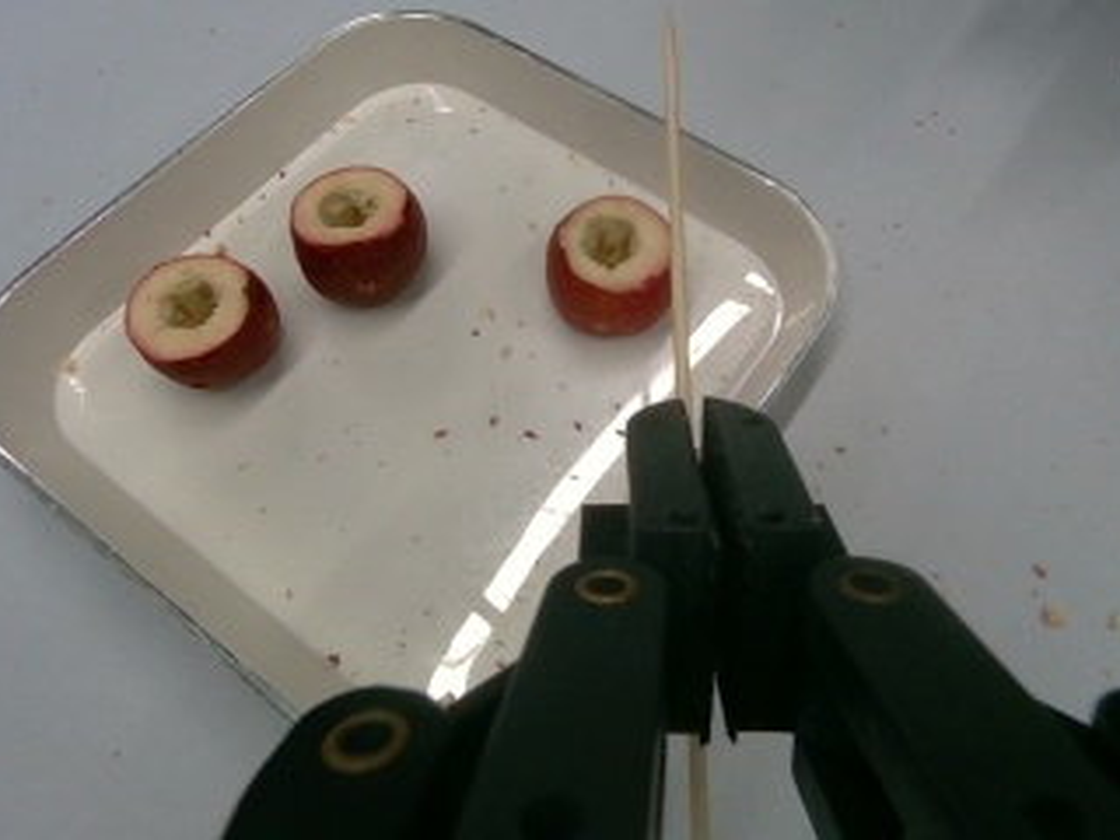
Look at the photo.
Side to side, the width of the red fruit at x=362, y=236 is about 28 mm.
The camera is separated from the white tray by 162 mm.
